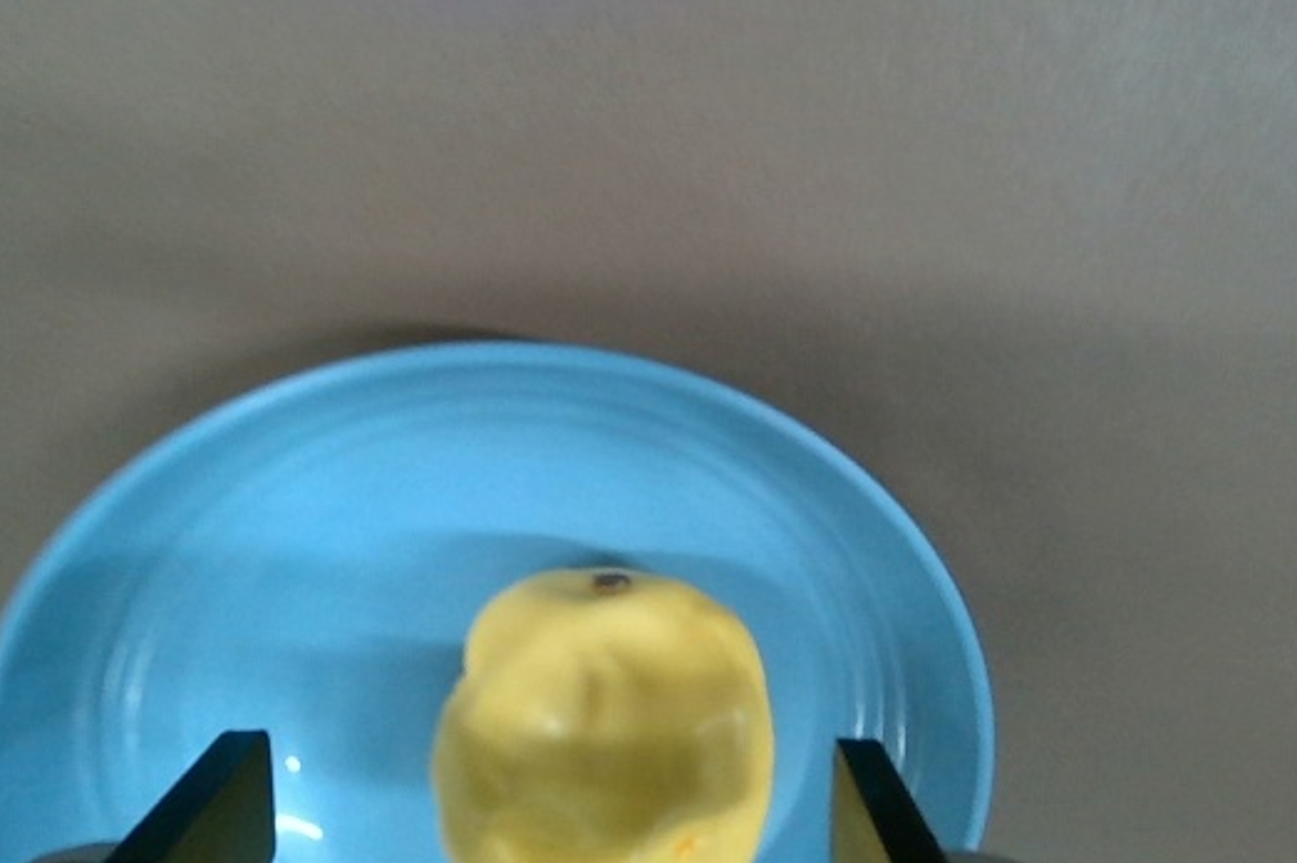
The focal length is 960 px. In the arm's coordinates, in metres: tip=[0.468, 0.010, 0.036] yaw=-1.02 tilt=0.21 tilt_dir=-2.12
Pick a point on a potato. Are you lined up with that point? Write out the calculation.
Potato: at (606, 767)
Going straight down, the gripper lands at: (560, 759)
Offset right in the picture ≈ 0.007 m
Offset up in the picture ≈ 0.005 m
Picture right, in the arm's axes = (cos(yaw), sin(yaw)) = (cos(-1.02), sin(-1.02)) = (0.523, -0.852)
Picture up, in the arm's axes = (-sin(yaw), cos(yaw)) = (0.852, 0.523)
Move = offset right × picture right + offset up × picture up = 0.007 × (0.523, -0.852) + 0.005 × (0.852, 0.523) = (0.008, -0.003) m
Goal = tip + move = (0.468, 0.010) + (0.008, -0.003) = (0.476, 0.007) m
Distance to move = √(0.008² + (-0.003)²) = 0.009 m
Lined up (within 0.02 m)? 0.009 < 0.02, so yes
